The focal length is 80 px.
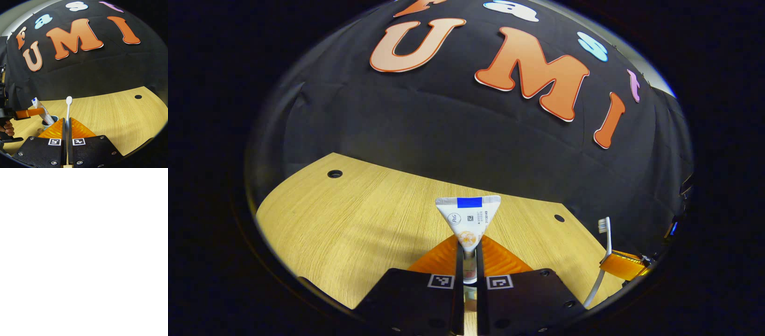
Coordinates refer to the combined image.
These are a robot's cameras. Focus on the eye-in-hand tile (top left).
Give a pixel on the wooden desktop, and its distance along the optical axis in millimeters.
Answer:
(114, 116), 290 millimeters

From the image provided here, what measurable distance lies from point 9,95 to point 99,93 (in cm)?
110.8

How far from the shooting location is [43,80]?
0.639 meters

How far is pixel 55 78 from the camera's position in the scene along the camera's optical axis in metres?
0.602

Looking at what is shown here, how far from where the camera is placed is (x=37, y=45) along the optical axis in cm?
49.8

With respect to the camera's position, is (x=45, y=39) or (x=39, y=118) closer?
(x=39, y=118)

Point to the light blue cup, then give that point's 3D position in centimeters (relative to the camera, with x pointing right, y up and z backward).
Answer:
(45,126), at (-13.3, -18.0, -21.0)

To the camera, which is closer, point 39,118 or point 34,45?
point 39,118

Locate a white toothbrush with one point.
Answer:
(68, 108)

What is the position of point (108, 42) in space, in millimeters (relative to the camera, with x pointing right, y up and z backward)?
(170, 291, -386)

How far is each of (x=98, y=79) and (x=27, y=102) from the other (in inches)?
37.09

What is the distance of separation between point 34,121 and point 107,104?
462 mm

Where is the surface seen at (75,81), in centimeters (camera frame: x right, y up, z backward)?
(-6.8, 2.1, -57.0)

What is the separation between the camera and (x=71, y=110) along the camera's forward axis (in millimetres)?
423

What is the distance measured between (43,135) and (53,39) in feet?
2.066

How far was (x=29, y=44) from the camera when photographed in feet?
1.679

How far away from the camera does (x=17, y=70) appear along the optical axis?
64.9 centimetres

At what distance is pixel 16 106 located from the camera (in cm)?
68.9

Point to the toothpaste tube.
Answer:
(47, 116)

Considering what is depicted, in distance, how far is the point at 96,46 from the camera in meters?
0.419

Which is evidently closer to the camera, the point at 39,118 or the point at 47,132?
the point at 47,132
